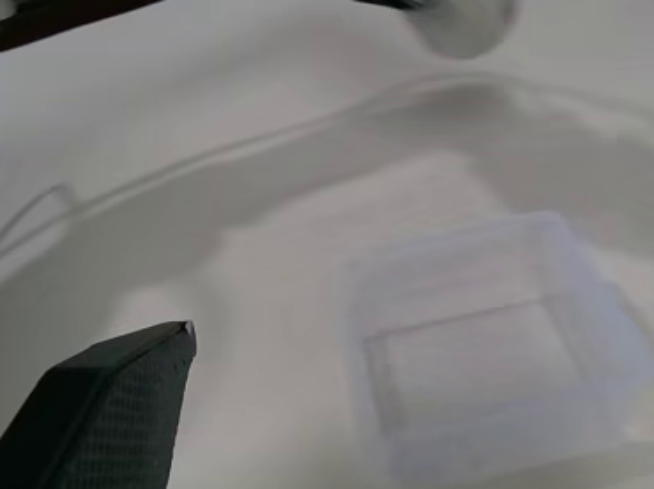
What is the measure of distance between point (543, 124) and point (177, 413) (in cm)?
41.3

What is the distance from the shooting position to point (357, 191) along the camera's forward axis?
1.448ft

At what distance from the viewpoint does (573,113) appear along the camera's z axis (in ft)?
1.523

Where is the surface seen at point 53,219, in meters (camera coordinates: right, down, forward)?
(-0.179, -0.016, 0.477)

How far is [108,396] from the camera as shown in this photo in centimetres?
7.4

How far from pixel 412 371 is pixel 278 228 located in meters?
0.145

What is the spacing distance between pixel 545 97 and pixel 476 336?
0.235 meters

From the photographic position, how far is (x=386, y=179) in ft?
1.462

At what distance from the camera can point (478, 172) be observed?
1.413 ft

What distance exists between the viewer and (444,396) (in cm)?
30.2

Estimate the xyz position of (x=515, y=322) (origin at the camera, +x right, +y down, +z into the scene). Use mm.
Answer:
(90, 37, 326)

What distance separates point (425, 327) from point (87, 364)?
269 millimetres

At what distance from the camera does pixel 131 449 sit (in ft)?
0.258

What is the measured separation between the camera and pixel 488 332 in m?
0.325

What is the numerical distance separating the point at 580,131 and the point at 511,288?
0.159 meters

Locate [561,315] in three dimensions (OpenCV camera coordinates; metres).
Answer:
(0.111, 0.034, 0.323)

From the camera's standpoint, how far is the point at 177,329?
102mm
